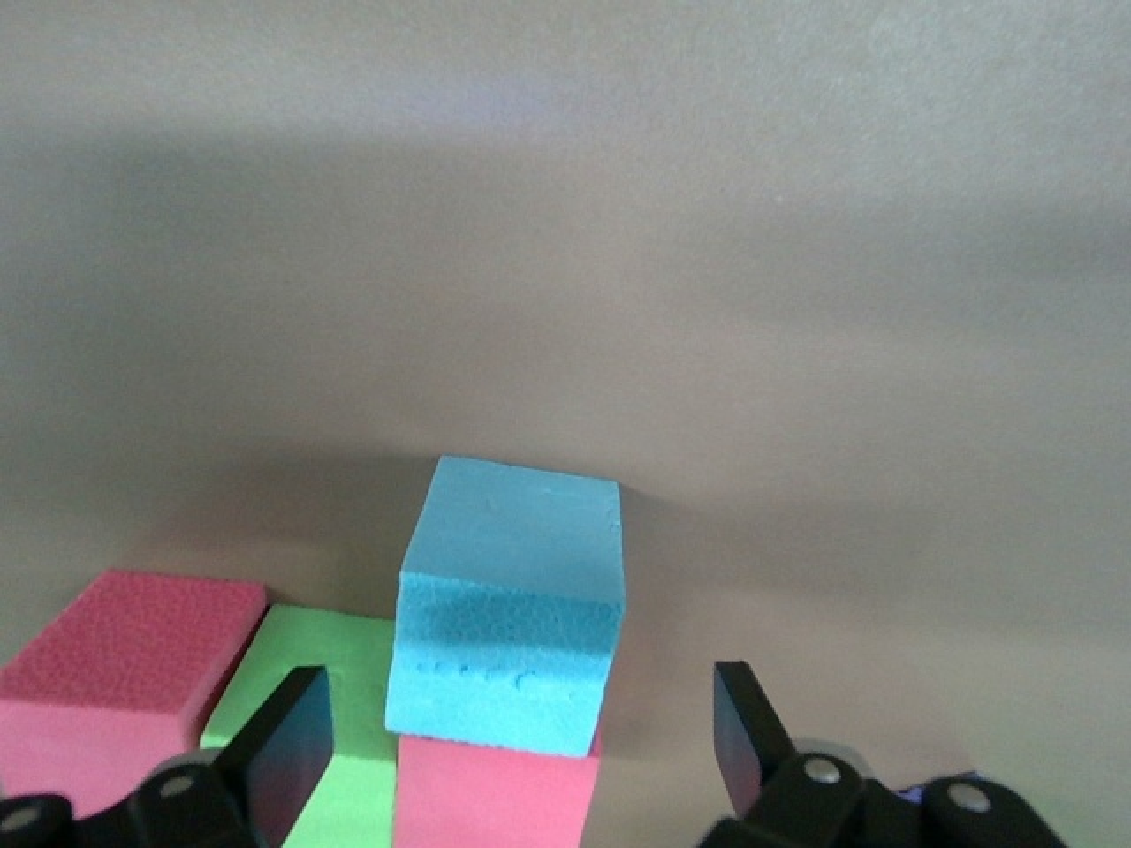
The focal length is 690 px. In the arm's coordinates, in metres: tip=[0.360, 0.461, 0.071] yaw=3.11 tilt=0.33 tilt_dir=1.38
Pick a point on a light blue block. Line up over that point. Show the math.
Light blue block: pixel (508, 606)
Where the gripper would land: (529, 638)
Offset right in the picture ≈ -0.005 m
Offset up in the picture ≈ 0.010 m
Picture right, in the arm's axes = (cos(yaw), sin(yaw)) = (cos(3.11), sin(3.11)) = (-1.000, 0.032)
Picture up, in the arm's axes = (-sin(yaw), cos(yaw)) = (-0.032, -1.000)
Move = offset right × picture right + offset up × picture up = -0.005 × (-1.000, 0.032) + 0.010 × (-0.032, -1.000) = (0.005, -0.010) m
New position = tip + move = (0.360, 0.461) + (0.005, -0.010) = (0.365, 0.451) m
Distance to move = √(0.005² + (-0.010)²) = 0.011 m
Lined up already (within 0.02 m)? 0.011 < 0.02, so yes
